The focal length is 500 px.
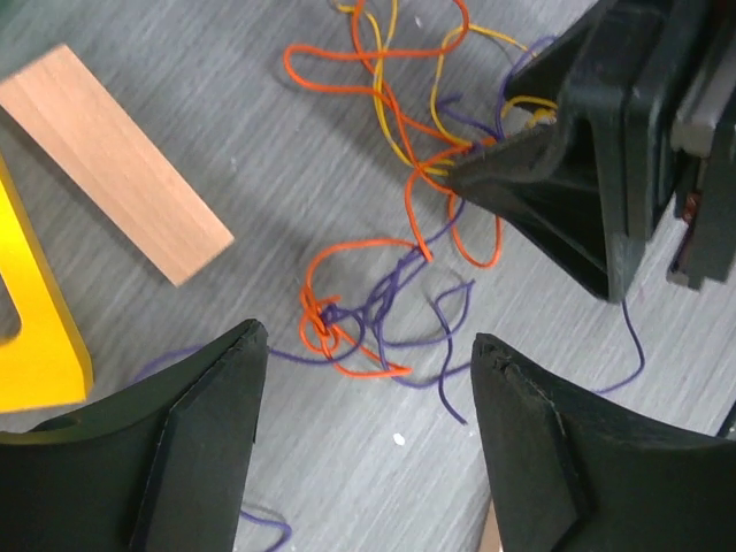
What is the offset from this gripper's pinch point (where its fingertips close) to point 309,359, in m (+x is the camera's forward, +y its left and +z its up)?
(0.048, 0.023, -0.014)

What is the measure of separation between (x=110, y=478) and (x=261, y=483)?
145mm

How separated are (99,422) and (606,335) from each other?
24.3cm

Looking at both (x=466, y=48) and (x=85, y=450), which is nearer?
(x=85, y=450)

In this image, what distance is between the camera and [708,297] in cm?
27.9

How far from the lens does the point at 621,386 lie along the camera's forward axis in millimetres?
262

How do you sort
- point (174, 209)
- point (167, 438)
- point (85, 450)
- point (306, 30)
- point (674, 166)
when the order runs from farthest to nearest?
point (306, 30) > point (174, 209) > point (674, 166) > point (167, 438) > point (85, 450)

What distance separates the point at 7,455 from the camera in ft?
0.148

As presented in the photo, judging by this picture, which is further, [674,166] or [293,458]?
[293,458]

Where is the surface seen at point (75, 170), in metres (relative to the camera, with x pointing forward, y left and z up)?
(0.150, 0.088, 0.032)

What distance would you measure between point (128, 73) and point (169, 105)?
0.050 ft

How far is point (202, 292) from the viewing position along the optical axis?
0.180 meters

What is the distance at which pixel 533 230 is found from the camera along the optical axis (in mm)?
182

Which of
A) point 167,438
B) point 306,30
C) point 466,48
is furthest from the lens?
point 466,48

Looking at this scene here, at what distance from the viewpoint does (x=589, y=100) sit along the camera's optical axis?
8.6cm

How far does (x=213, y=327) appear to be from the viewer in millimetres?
182

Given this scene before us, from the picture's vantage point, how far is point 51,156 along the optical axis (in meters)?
0.158

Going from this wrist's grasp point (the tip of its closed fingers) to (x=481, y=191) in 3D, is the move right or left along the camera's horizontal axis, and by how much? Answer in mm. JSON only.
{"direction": "right", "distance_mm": 42}

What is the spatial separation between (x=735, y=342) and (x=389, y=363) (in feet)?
0.749

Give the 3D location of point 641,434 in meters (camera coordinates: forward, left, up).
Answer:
(0.067, -0.038, -0.022)

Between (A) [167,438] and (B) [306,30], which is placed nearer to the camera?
(A) [167,438]

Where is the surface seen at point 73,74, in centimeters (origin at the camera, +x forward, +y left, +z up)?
(14.7, 8.7, 5.9)

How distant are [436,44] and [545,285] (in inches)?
4.69

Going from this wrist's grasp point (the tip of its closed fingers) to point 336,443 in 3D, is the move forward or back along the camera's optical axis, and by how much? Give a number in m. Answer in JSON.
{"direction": "forward", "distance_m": 0.056}

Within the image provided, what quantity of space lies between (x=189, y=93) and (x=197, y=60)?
12 mm

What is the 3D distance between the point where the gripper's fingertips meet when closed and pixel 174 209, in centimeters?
7.5

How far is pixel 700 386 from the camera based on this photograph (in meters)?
0.286
